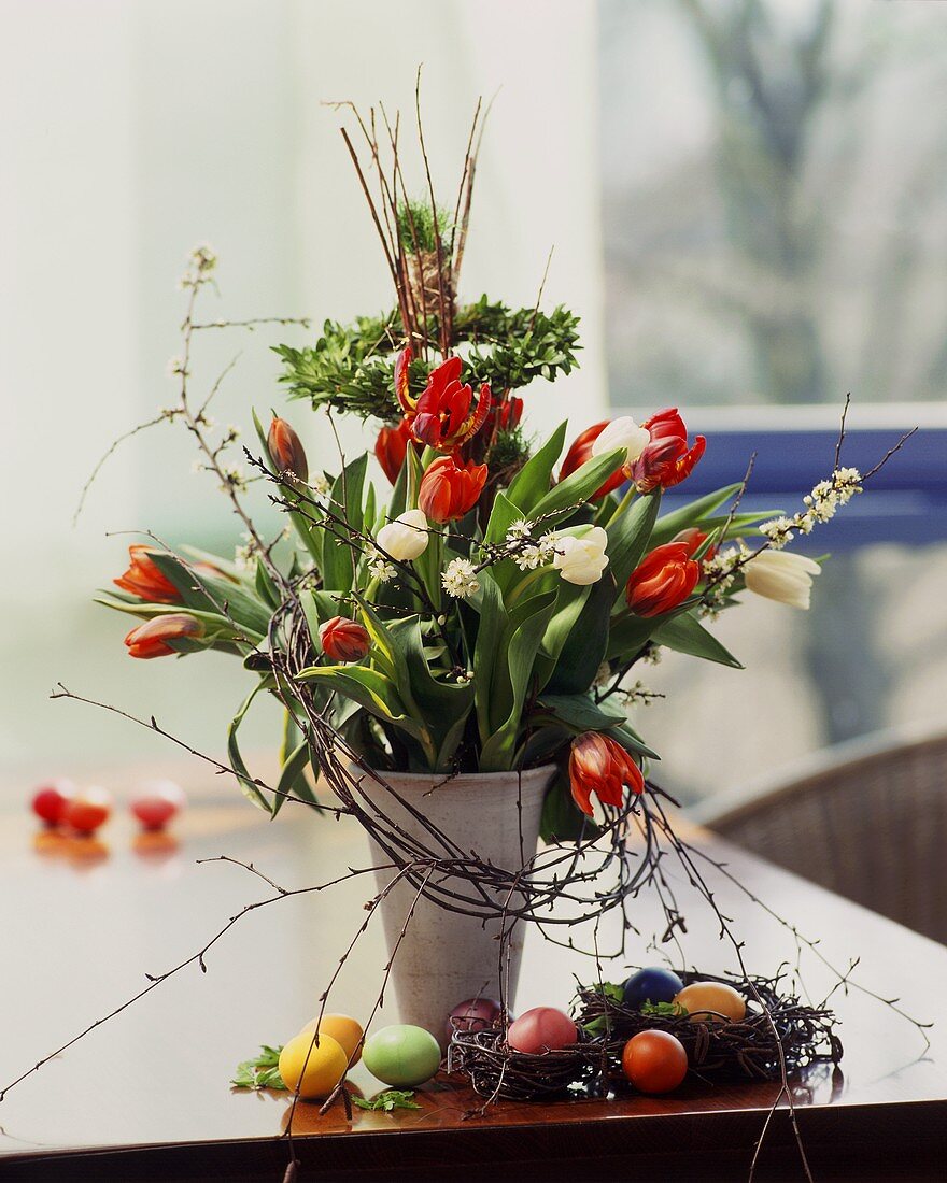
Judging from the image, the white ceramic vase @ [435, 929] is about 0.20 meters long.
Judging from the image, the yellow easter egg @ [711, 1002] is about 0.05 meters long.
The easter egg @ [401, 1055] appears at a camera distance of 1.51 meters.
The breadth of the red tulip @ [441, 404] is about 0.07 meters.
